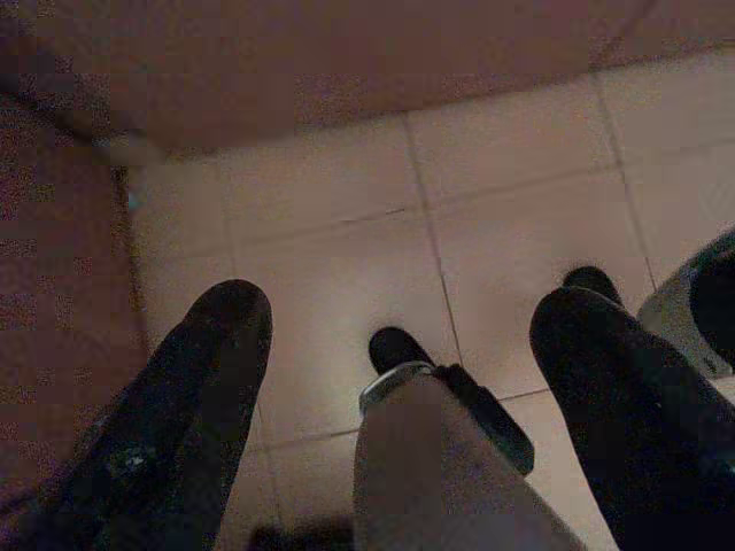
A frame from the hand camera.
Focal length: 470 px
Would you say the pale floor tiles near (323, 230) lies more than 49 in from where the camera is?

No.

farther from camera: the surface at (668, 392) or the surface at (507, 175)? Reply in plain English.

Looks like the surface at (507, 175).

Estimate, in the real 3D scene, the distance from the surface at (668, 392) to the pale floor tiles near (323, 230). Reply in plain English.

Approximately 23.2 in.

